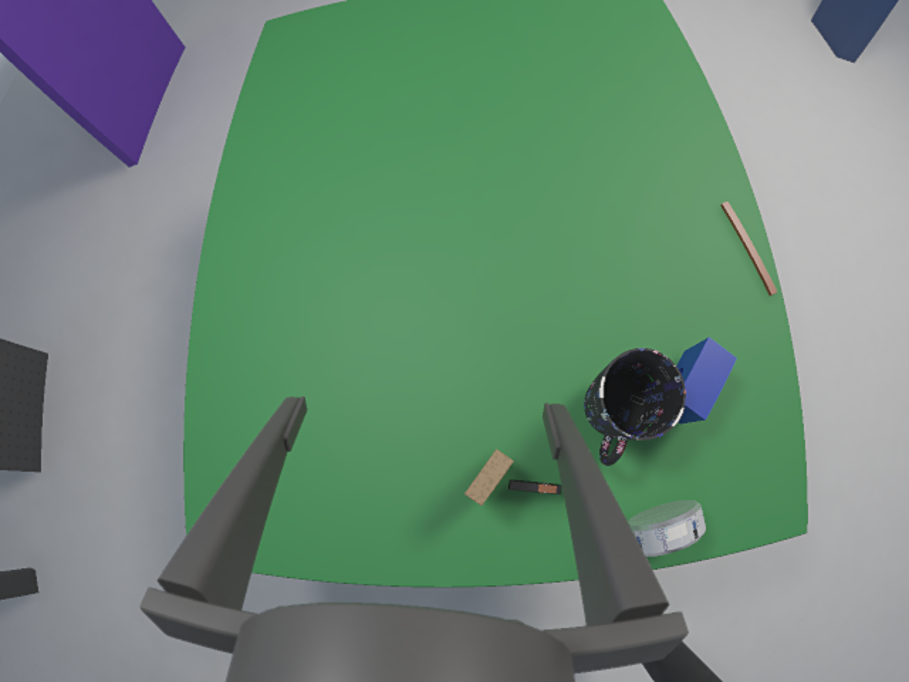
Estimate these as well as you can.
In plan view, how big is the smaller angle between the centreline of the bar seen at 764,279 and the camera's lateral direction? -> approx. 70°
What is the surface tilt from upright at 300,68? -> approx. 90°
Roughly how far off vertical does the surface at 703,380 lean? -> approx. 90°
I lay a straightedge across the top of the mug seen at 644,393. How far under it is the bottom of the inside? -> approx. 10 cm
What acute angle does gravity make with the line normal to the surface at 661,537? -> approx. 28°
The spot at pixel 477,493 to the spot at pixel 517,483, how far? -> approx. 7 cm
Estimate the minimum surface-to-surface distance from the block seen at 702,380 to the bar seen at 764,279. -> approx. 15 cm
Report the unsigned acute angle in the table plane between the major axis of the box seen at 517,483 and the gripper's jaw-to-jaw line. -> approx. 6°
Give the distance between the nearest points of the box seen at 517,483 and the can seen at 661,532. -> approx. 8 cm
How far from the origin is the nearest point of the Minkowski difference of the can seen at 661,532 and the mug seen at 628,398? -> approx. 7 cm
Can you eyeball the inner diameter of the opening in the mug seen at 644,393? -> approx. 8 cm
